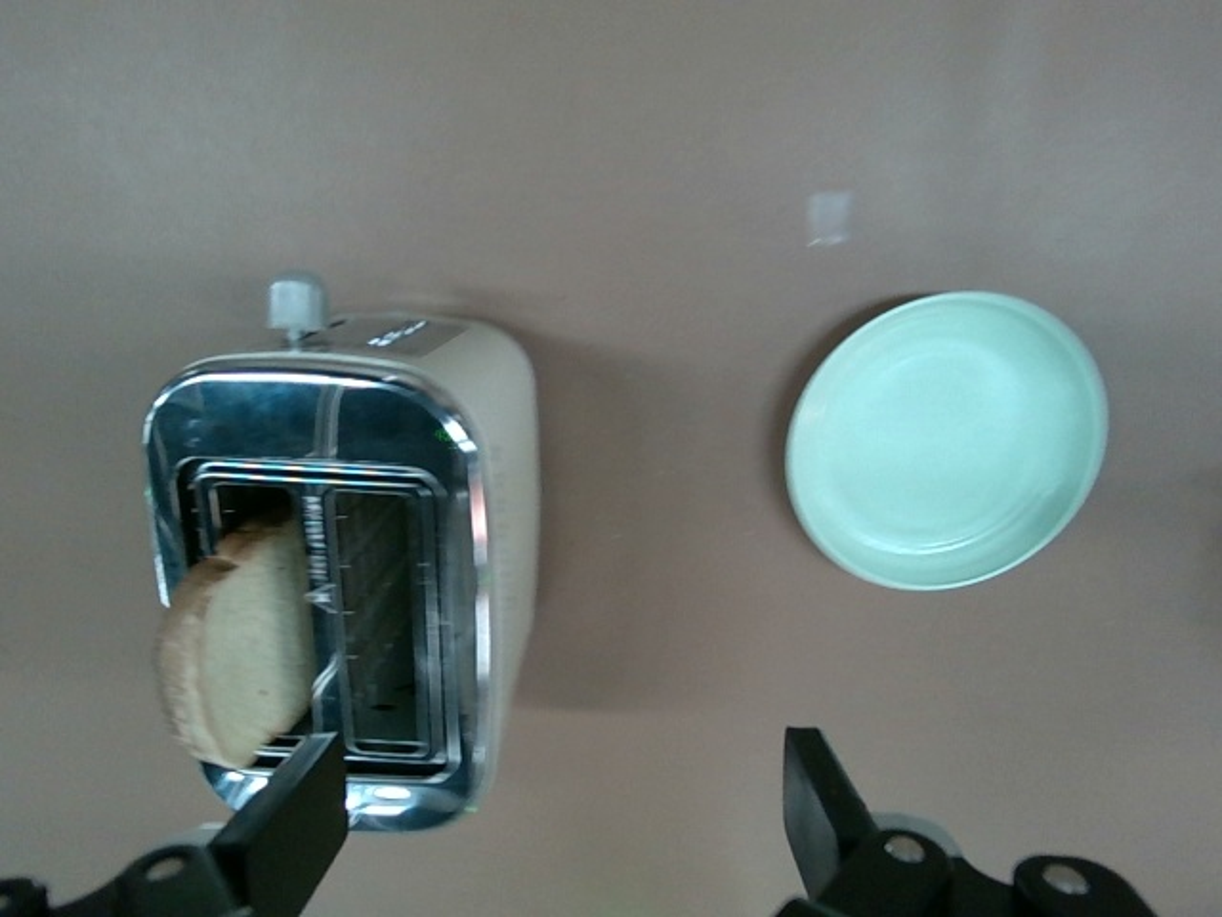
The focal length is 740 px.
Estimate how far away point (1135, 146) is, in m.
0.438
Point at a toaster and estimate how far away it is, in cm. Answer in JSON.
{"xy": [379, 428], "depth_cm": 31.1}
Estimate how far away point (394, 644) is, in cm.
35.9
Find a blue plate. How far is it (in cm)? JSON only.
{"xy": [948, 434], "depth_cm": 48.8}
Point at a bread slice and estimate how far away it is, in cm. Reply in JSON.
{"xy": [235, 640], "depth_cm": 32.1}
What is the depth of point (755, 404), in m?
0.492
